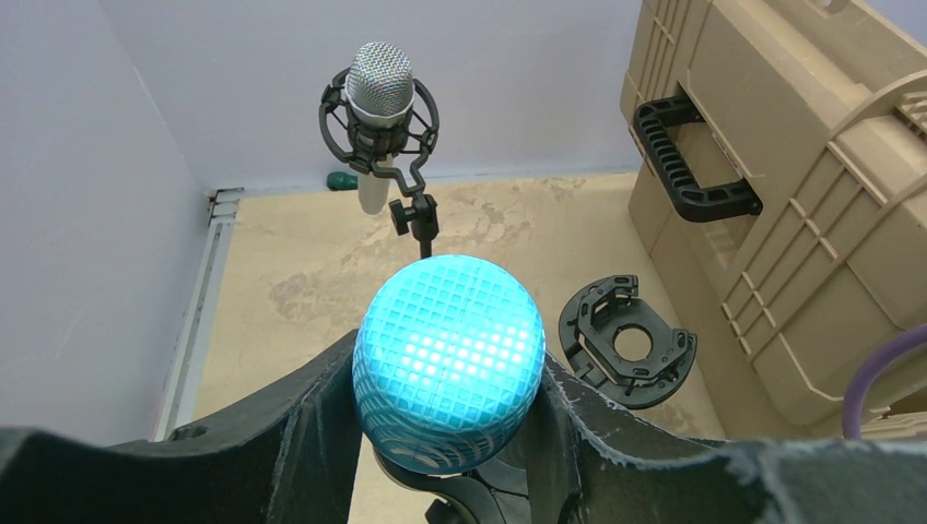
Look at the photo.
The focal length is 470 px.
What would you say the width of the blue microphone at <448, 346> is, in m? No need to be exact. 0.04 m.
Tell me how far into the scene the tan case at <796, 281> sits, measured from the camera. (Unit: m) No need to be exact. 0.32 m.
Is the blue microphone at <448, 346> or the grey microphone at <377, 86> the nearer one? The blue microphone.
